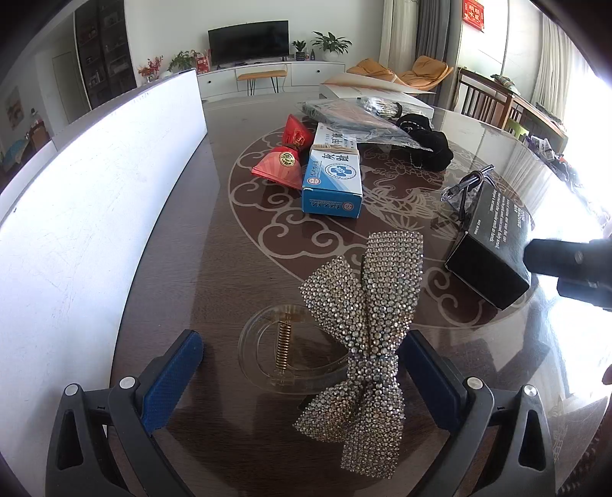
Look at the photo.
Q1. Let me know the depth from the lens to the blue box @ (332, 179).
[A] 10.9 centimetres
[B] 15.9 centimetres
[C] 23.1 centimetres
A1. B

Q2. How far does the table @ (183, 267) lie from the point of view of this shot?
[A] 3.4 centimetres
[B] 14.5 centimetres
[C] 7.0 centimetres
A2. B

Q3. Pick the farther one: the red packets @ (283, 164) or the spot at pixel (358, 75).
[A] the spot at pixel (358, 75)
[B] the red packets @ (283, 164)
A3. A

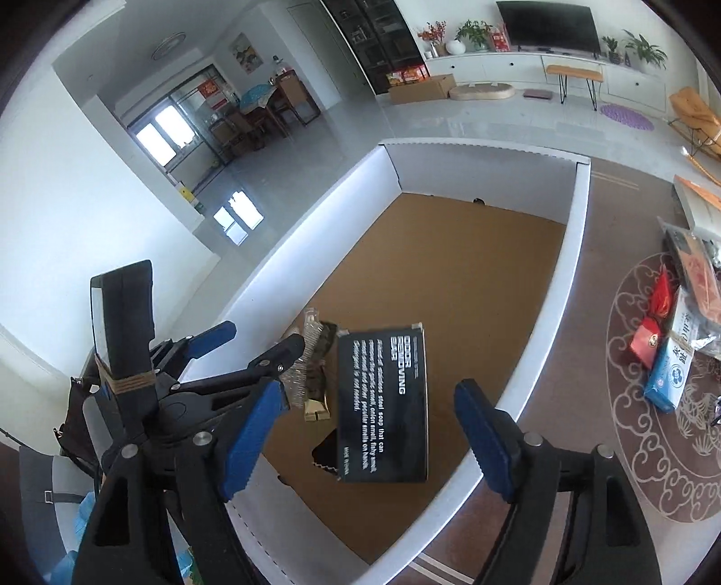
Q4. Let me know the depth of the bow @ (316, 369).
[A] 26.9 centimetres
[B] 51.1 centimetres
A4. A

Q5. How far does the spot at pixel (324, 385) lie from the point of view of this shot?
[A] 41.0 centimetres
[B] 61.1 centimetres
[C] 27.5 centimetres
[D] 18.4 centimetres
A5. C

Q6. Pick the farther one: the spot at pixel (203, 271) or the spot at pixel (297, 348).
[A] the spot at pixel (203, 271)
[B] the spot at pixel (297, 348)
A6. A

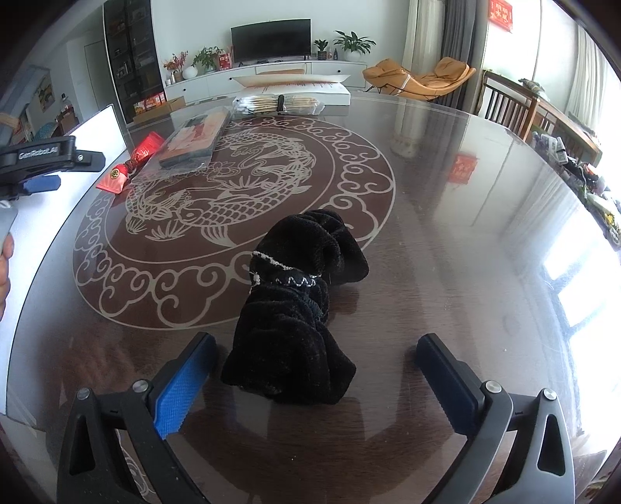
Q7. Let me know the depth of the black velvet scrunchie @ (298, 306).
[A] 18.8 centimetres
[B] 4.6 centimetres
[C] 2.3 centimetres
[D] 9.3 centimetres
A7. D

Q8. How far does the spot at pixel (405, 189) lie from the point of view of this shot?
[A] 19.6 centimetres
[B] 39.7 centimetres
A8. A

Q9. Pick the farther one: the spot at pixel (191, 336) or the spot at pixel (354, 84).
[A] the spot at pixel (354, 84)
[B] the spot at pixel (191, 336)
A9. A

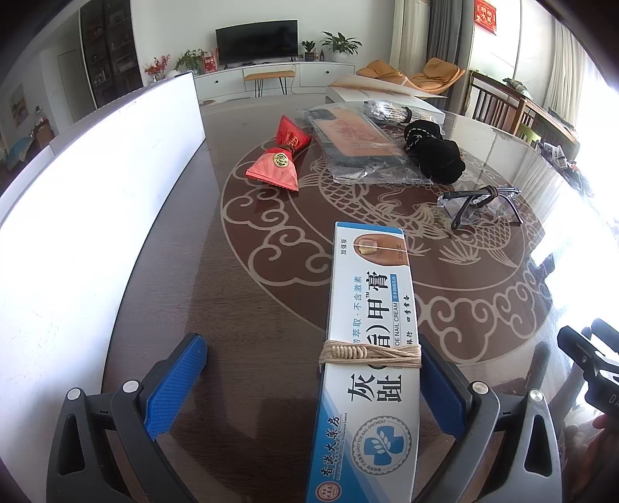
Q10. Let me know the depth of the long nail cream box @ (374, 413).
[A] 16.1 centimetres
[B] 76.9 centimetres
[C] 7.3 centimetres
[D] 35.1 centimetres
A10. C

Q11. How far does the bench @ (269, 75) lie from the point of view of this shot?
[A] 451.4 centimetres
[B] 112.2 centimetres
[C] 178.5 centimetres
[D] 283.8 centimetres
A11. C

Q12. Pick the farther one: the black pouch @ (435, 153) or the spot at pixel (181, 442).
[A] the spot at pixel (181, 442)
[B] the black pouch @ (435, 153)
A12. B

